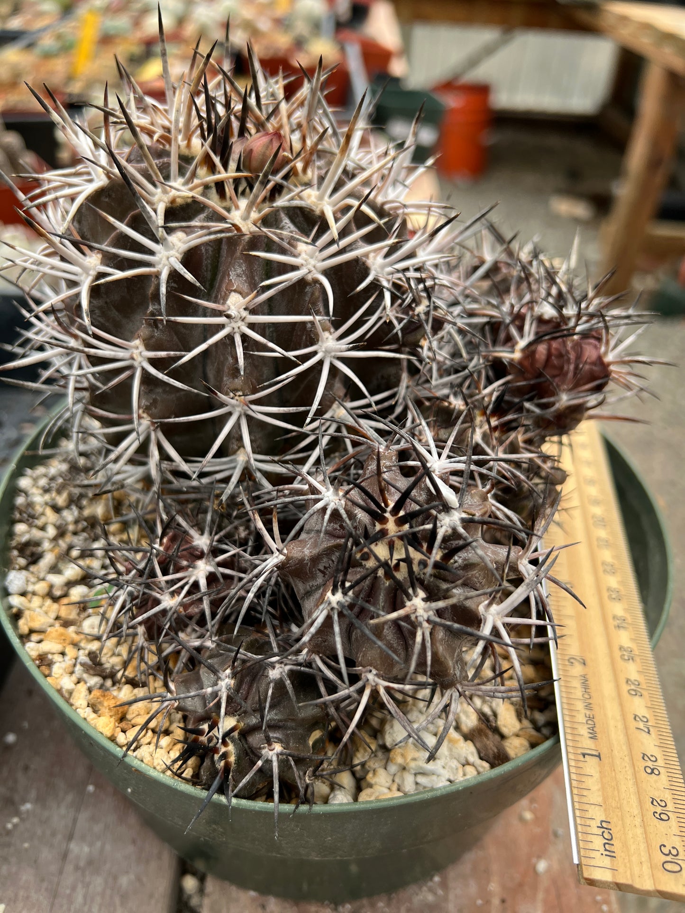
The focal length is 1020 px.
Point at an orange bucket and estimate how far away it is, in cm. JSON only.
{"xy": [463, 130], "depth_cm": 385.4}
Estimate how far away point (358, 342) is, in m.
1.566
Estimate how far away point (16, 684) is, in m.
1.865
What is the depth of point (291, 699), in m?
1.518
